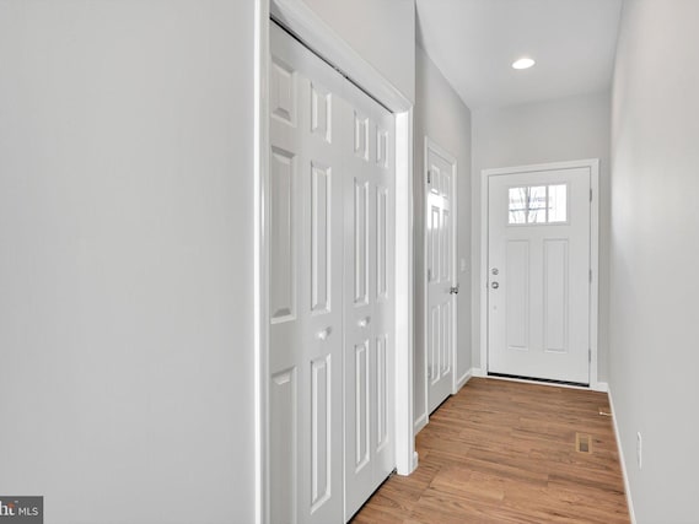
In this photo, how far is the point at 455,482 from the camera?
243 centimetres

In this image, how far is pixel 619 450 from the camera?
270cm

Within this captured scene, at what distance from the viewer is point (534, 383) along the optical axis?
428cm

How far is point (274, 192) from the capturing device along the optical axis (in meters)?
1.54

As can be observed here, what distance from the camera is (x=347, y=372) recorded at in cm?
203

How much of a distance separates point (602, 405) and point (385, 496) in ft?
7.55

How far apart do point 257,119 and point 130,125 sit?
414mm

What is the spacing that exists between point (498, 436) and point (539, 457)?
1.17 feet

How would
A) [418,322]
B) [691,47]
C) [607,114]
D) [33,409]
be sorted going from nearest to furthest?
[33,409] → [691,47] → [418,322] → [607,114]

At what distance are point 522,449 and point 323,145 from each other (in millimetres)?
2235

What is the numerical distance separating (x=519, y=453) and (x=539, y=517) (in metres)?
0.71

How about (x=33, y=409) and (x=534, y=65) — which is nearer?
(x=33, y=409)

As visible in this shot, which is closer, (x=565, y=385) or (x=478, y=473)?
(x=478, y=473)

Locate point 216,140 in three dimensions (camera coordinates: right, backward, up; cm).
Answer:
(-34, -118, 31)

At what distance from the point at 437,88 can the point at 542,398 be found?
2.65 m

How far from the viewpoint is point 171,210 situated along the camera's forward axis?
1057 millimetres

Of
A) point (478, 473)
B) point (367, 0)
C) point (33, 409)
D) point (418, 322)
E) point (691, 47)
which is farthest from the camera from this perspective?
point (418, 322)

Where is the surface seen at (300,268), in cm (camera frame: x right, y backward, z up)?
(-18, -167, -2)

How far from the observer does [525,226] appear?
434 cm

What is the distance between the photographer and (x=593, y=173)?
4.04m

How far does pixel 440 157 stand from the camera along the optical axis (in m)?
3.60

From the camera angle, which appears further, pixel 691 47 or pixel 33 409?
pixel 691 47

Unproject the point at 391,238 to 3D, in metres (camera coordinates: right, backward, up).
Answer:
(0.22, -2.45, 0.12)
